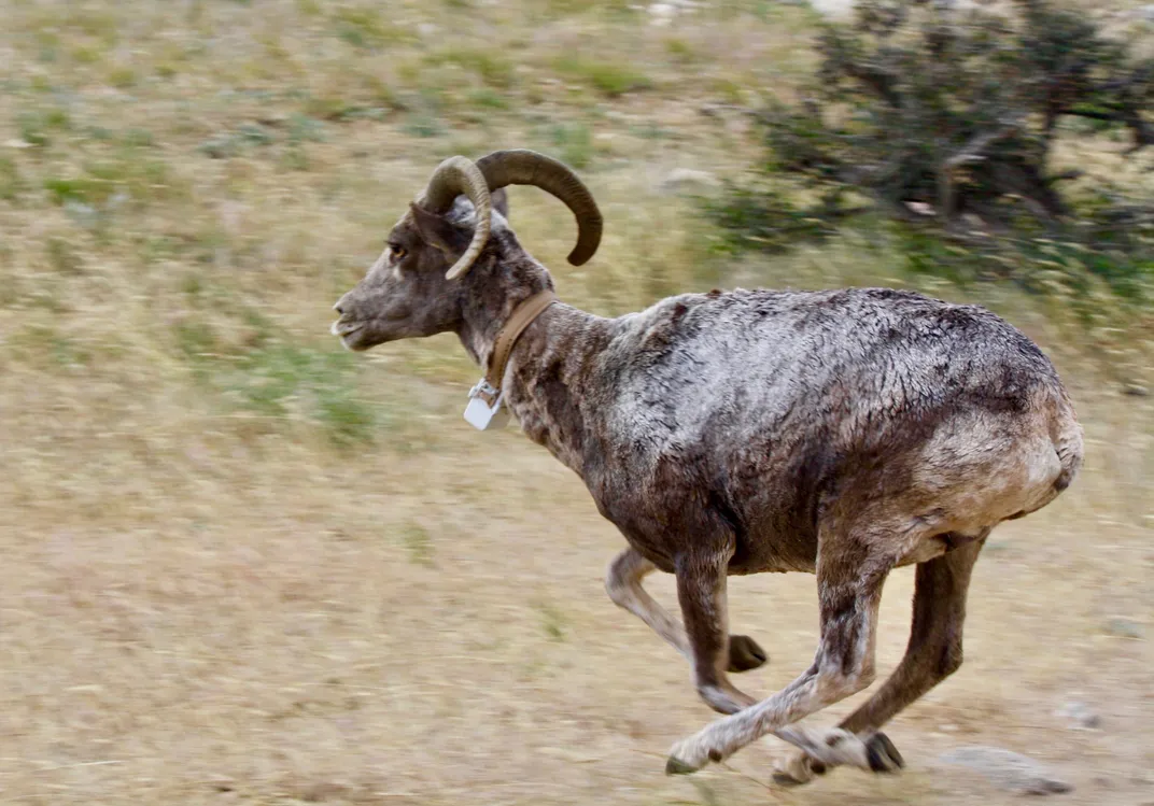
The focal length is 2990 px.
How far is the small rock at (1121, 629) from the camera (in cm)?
1606.2
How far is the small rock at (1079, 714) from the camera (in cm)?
1397.3
